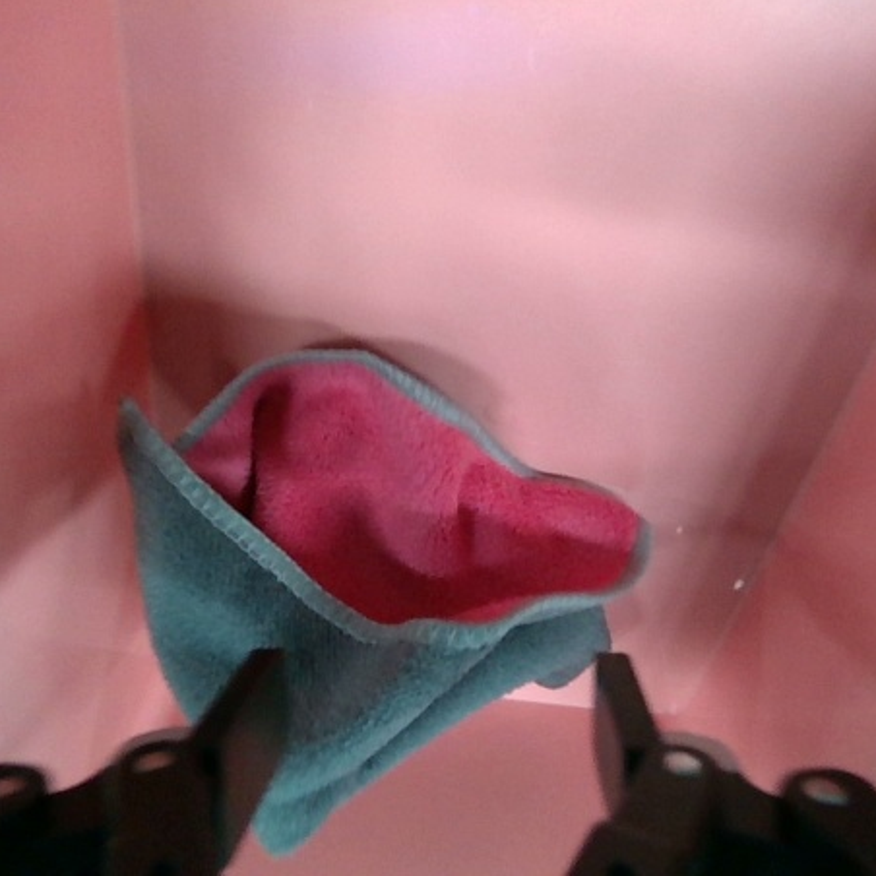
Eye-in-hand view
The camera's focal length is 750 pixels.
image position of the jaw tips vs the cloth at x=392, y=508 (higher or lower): Lower.
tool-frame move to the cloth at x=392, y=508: 20mm to the left, 23mm up, 70mm forward.
